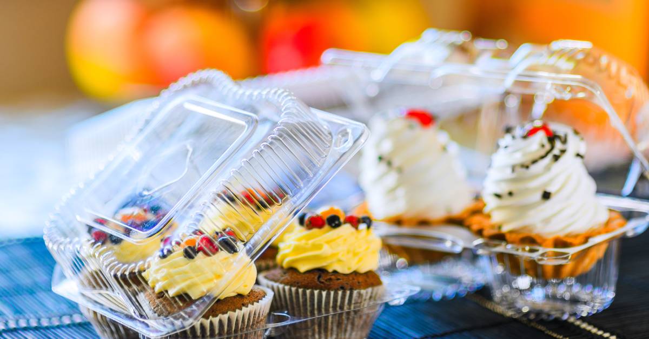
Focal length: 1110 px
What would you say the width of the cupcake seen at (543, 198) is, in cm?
~7.5 centimetres
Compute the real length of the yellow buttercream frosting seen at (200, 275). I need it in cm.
~5.7 centimetres
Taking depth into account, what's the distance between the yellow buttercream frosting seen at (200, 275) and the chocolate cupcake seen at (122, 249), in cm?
~5.7 centimetres
